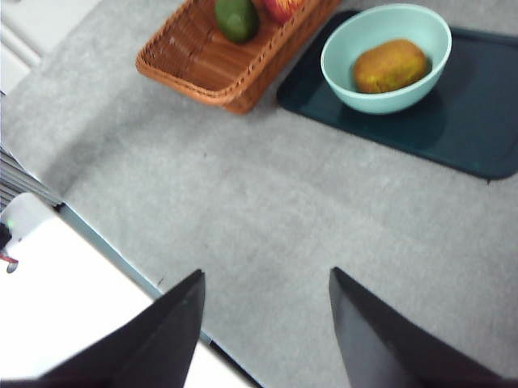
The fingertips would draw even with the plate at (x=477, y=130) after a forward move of 23.3 cm.
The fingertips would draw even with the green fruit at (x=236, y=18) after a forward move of 41.7 cm.
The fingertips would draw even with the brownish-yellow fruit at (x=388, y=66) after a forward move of 27.2 cm.
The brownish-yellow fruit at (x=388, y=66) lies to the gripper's right.
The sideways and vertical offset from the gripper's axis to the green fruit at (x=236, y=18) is 3.7 cm left and 11.2 cm up.
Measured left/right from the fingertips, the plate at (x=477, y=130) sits 19.6 cm right.
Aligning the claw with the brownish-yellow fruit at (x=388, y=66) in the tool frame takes 11.9 cm right and 5.8 cm up.
